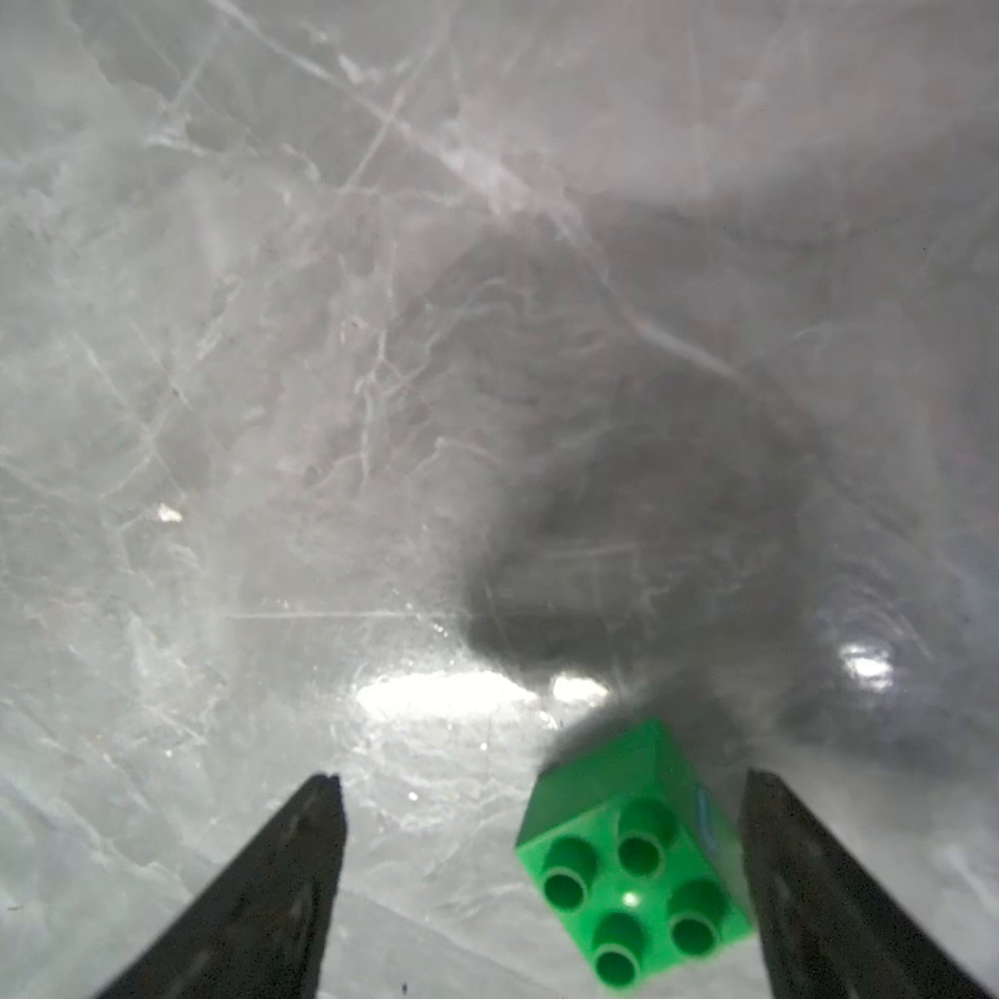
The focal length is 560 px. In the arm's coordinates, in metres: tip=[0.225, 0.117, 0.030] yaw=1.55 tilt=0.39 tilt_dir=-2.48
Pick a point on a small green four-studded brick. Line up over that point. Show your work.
Small green four-studded brick: at (636, 856)
Where the gripper would land: (558, 723)
Gap right in the image ≈ 0.017 m
Gap up in the image ≈ -0.010 m
Image right, in the arm's axes = (cos(yaw), sin(yaw)) = (cos(1.55), sin(1.55)) = (0.021, 1.000)
Image up, in the arm's axes = (-sin(yaw), cos(yaw)) = (-1.000, 0.021)
Move = gap right × image right + gap up × image up = 0.017 × (0.021, 1.000) + (-0.010) × (-1.000, 0.021) = (0.010, 0.017) m
Goal = tip + move = (0.225, 0.117) + (0.010, 0.017) = (0.235, 0.134) m
Distance to move = √(0.010² + 0.017²) = 0.01972 m
Already lined up (within 0.02 m)? 0.01972 < 0.02, so yes
